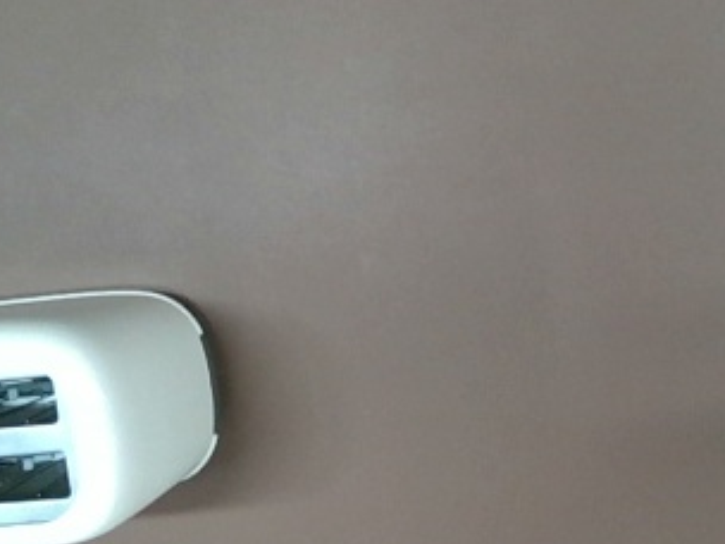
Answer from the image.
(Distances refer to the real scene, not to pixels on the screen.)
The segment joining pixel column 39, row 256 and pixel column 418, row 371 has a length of 10.9 in.
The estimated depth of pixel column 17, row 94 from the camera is 26.3 in.
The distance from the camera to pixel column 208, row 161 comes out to 25.5 in.
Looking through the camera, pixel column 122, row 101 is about 25.8 in away.
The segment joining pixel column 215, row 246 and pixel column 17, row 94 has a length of 6.7 in.
